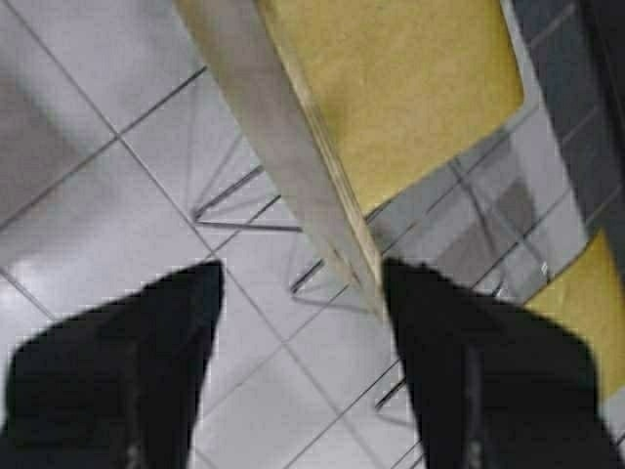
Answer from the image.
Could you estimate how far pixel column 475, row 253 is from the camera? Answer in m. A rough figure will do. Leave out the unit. 1.5
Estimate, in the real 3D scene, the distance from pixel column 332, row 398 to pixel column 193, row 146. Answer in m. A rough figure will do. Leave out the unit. 0.7
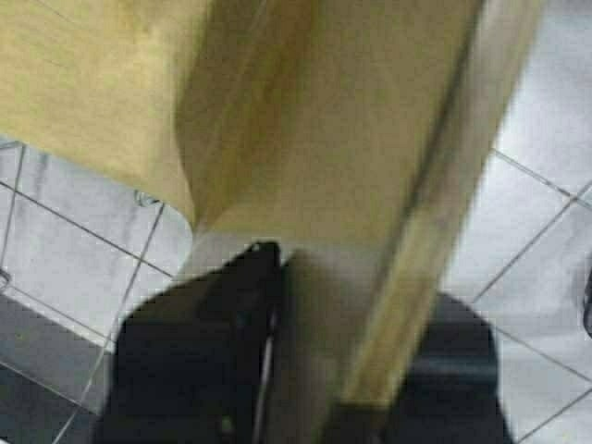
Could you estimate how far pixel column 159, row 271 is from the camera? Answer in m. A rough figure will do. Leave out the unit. 1.2
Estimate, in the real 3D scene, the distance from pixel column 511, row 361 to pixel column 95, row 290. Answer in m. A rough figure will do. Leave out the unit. 0.8
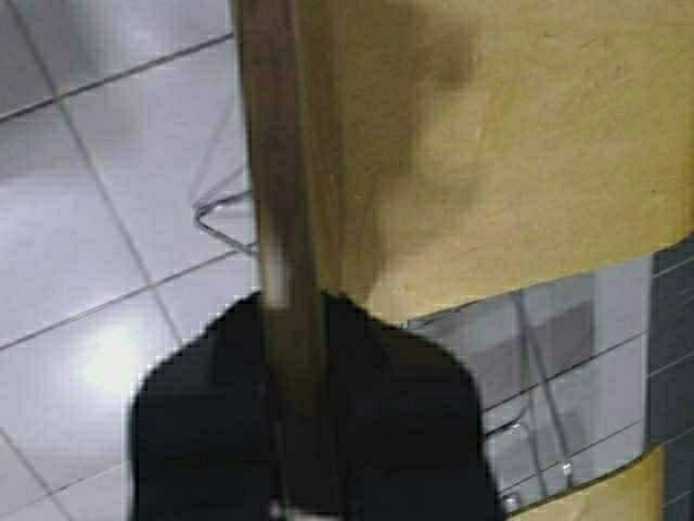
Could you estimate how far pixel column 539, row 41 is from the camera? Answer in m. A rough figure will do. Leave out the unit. 0.6
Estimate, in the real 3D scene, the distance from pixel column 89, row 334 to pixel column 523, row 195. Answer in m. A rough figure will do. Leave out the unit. 0.6
